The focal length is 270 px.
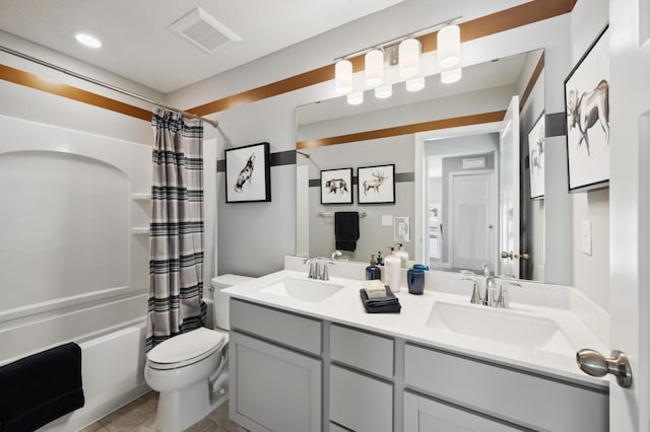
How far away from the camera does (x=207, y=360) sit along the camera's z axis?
1708mm

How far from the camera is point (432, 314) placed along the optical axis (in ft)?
4.03

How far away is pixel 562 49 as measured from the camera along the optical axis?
1228 mm

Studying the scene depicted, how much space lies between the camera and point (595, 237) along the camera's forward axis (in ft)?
3.27

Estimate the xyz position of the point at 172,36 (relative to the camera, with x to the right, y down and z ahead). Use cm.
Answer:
(-108, -127, 191)

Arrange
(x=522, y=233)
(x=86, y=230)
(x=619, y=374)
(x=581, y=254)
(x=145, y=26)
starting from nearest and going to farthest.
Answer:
(x=619, y=374) < (x=581, y=254) < (x=522, y=233) < (x=145, y=26) < (x=86, y=230)

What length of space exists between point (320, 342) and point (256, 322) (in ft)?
1.32

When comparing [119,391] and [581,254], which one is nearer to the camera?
[581,254]

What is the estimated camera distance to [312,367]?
1229 mm

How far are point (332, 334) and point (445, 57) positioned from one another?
147cm

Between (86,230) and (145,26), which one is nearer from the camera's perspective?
(145,26)

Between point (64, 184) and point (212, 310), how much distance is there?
4.91 ft

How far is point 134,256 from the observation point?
2438 mm

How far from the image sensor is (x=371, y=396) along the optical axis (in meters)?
1.07

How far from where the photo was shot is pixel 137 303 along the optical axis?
2.47 m

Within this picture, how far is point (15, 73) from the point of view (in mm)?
1835

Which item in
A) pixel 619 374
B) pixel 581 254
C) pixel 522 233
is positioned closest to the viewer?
pixel 619 374

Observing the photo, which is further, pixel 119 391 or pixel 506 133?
pixel 119 391

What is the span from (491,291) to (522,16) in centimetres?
133

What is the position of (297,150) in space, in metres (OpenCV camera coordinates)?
(-0.21, -0.49, 2.01)

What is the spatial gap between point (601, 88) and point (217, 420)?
255 cm

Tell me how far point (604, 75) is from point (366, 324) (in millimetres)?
1147

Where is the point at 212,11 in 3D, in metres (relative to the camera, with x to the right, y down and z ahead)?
(-0.69, -1.26, 1.67)
